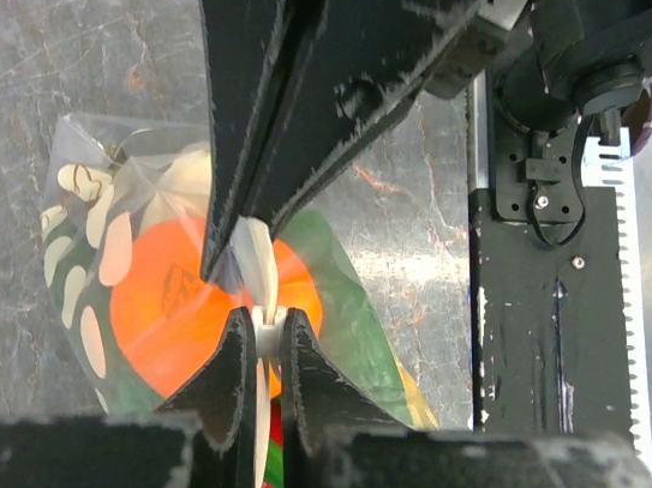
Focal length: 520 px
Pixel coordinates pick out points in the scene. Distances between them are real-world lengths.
Question: For the log: distance between the spot at pixel (354, 182) and the spot at pixel (271, 281)?
Answer: That's roughly 28.0 centimetres.

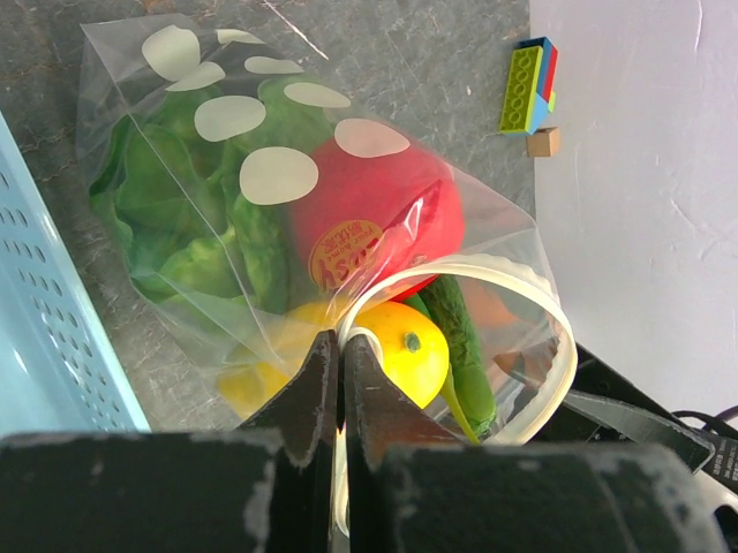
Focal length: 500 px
Question: For the log: distance between the spot at pixel (172, 122) and the spot at pixel (441, 177)?
Answer: That's roughly 11.5 centimetres.

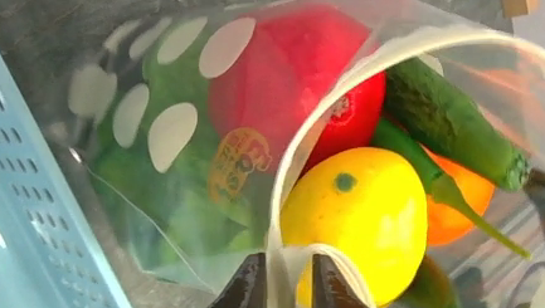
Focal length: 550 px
Question: For the log: distance between the spot at pixel (397, 184) and the spot at pixel (373, 99)?
Answer: That's roughly 3.6 centimetres.

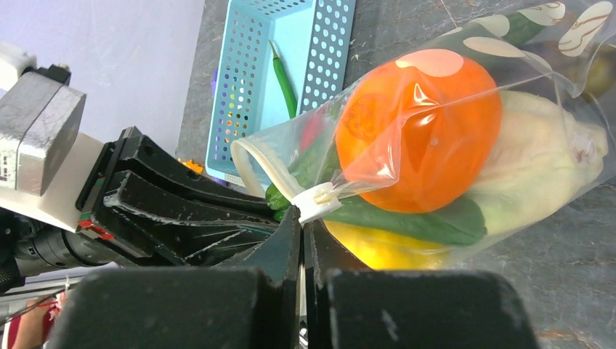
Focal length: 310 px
Question: For the log: distance between the spot at pixel (542, 328) and the spot at pixel (133, 106)?
Answer: That's roughly 87.2 centimetres.

